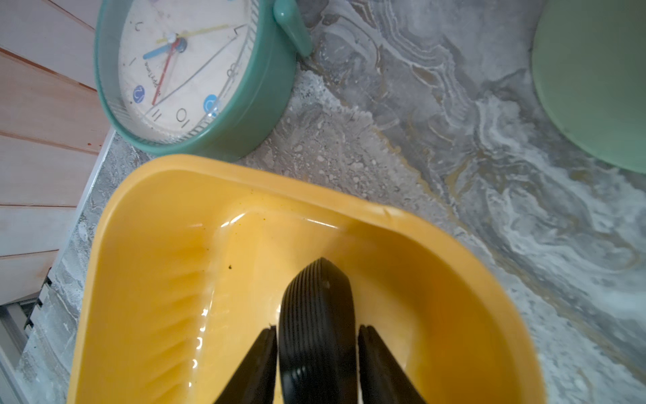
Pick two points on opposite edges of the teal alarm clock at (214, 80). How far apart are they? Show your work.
Real size ≈ 12.3 cm
Edge pixels: (96, 80), (293, 80)
Size in pixels = 293 − 96 = 197 px
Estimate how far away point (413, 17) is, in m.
0.12
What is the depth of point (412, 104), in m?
0.12
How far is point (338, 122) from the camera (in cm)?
13.4
